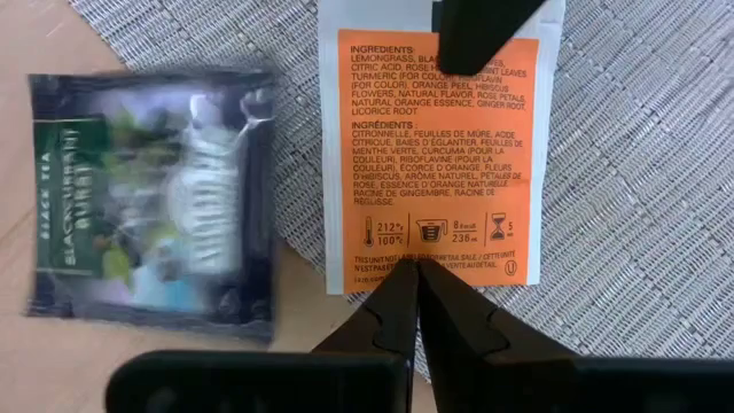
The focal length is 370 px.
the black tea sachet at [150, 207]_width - 0.060 m
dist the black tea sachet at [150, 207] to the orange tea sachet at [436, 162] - 0.079 m
